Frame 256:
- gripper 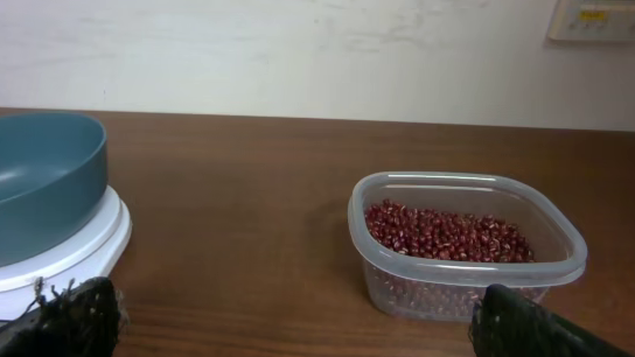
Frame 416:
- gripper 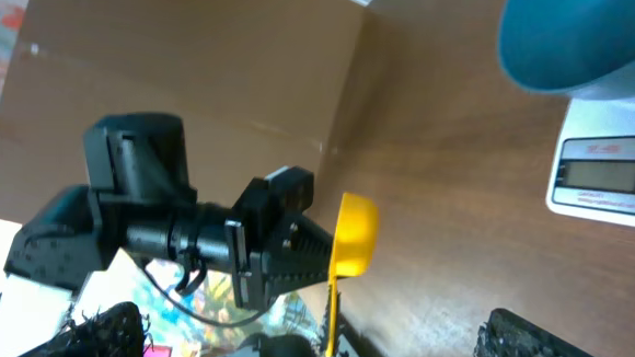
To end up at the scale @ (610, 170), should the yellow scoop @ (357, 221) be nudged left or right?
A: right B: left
A: right

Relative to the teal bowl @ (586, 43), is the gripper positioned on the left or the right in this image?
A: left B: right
A: left

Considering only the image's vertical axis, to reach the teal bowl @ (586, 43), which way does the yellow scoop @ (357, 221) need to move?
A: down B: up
B: up

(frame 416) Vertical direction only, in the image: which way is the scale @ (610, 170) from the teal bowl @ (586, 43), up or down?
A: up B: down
B: down

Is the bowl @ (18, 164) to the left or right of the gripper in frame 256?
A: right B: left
B: left

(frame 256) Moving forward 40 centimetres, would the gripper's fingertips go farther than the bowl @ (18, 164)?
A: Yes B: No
A: Yes

